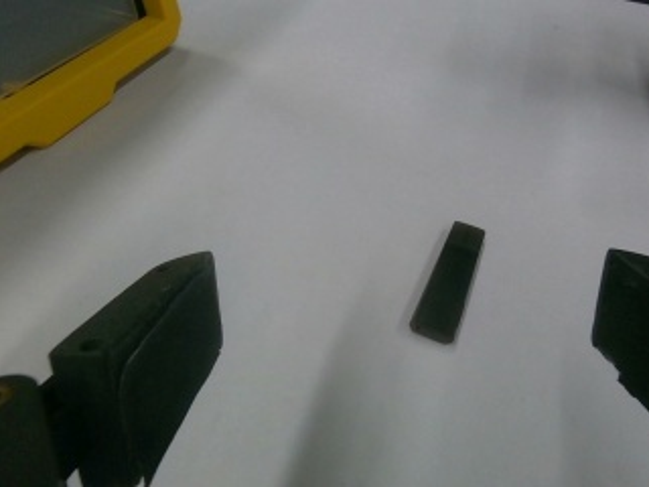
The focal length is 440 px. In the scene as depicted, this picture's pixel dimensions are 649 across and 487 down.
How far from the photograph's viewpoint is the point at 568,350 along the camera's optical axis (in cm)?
17.2

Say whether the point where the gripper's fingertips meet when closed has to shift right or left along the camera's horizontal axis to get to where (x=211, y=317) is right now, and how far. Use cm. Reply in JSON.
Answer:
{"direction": "left", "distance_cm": 4.2}

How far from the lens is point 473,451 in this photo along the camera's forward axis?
0.490ft

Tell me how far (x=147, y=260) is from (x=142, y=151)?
0.255ft

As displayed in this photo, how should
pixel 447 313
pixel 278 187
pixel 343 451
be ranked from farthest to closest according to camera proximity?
pixel 278 187 > pixel 447 313 > pixel 343 451

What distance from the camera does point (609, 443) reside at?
149mm

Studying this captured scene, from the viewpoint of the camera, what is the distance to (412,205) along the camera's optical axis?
0.224 metres

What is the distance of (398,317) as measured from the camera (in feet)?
0.601

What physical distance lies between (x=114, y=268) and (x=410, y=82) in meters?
0.215

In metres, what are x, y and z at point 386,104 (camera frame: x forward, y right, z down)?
(0.280, 0.040, -0.089)

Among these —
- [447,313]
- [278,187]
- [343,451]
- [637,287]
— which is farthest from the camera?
[278,187]

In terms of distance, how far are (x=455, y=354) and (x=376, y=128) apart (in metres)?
0.147

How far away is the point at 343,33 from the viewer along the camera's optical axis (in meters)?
0.337

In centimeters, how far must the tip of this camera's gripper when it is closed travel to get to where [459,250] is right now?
9.5

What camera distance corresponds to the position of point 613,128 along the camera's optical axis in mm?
262

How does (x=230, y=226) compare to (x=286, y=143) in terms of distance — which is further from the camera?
(x=286, y=143)

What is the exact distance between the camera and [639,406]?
156 mm

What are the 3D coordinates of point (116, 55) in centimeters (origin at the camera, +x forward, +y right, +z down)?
(27.2, -12.3, -11.1)

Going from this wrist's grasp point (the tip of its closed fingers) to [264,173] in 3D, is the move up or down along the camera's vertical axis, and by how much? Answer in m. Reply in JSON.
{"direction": "up", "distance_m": 0.045}

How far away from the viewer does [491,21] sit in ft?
1.154

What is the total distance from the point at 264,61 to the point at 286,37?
0.126 feet

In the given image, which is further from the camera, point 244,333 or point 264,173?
point 264,173

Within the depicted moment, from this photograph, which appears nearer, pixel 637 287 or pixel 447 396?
pixel 637 287

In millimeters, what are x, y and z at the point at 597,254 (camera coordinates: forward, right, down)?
(201, 132, 5)

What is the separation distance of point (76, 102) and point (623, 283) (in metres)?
0.277

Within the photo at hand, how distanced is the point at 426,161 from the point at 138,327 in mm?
205

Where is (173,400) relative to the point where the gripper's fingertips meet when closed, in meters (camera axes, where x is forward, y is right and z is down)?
(-0.037, -0.045, 0.019)
